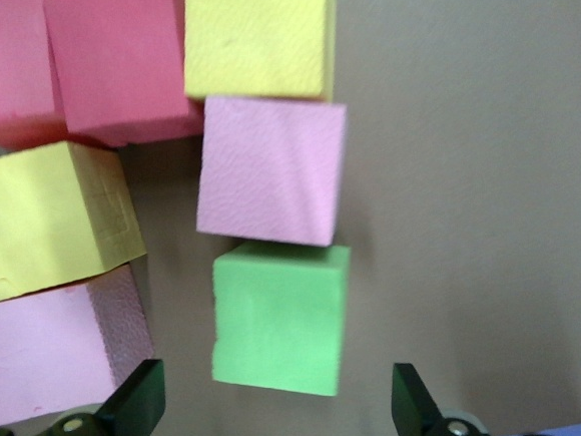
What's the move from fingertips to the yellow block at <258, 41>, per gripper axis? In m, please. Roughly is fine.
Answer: I'd say 0.01 metres left, 0.14 metres up and 0.00 metres forward.
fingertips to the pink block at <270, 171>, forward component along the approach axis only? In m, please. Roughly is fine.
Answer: Close to 0.01 metres.
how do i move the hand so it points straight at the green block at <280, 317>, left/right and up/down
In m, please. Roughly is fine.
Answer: 0.00 metres right and 0.03 metres up in the tool frame.
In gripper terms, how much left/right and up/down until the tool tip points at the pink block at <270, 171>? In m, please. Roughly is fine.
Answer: 0.00 metres left and 0.09 metres up to line up with the pink block at <270, 171>.
